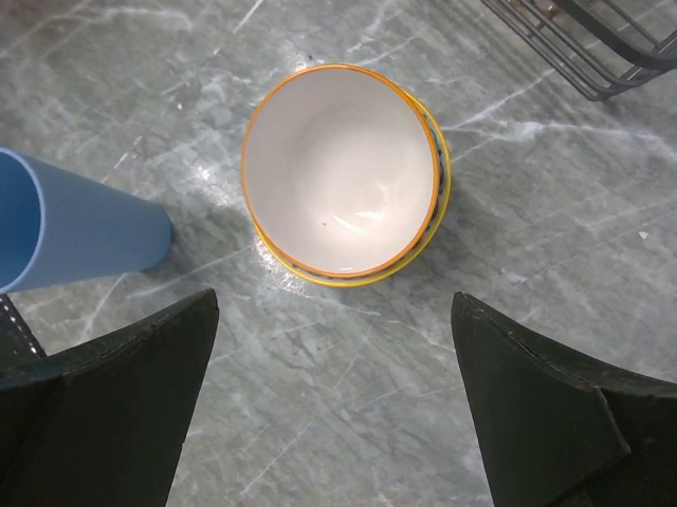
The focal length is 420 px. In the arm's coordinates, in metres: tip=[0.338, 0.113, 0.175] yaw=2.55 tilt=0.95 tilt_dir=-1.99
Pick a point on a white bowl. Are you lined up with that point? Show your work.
White bowl: pixel (342, 161)
Spot straight below the gripper: (394, 287)
Error right in the picture ≈ -0.024 m
Error up in the picture ≈ 0.081 m
Picture right, in the arm's axes = (cos(yaw), sin(yaw)) = (cos(2.55), sin(2.55)) = (-0.830, 0.558)
Picture up, in the arm's axes = (-sin(yaw), cos(yaw)) = (-0.558, -0.830)
Move = error right · picture right + error up · picture up = -0.024 · (-0.830, 0.558) + 0.081 · (-0.558, -0.830) = (-0.025, -0.081) m
Goal = tip + move = (0.338, 0.113) + (-0.025, -0.081) = (0.313, 0.032) m
Distance to move = √((-0.025)² + (-0.081)²) = 0.085 m
Lined up (within 0.02 m)? 0.085 ≥ 0.02, so no
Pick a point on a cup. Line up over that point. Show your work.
Cup: pixel (71, 227)
Spot straight below the gripper: (394, 287)
Error right in the picture ≈ -0.178 m
Error up in the picture ≈ 0.038 m
Picture right, in the arm's axes = (cos(yaw), sin(yaw)) = (cos(2.55), sin(2.55)) = (-0.830, 0.558)
Picture up, in the arm's axes = (-sin(yaw), cos(yaw)) = (-0.558, -0.830)
Move = error right · picture right + error up · picture up = -0.178 · (-0.830, 0.558) + 0.038 · (-0.558, -0.830) = (0.127, -0.131) m
Goal = tip + move = (0.338, 0.113) + (0.127, -0.131) = (0.465, -0.018) m
Distance to move = √(0.127² + (-0.131)²) = 0.182 m
Lined up already (within 0.02 m)? 0.182 ≥ 0.02, so no
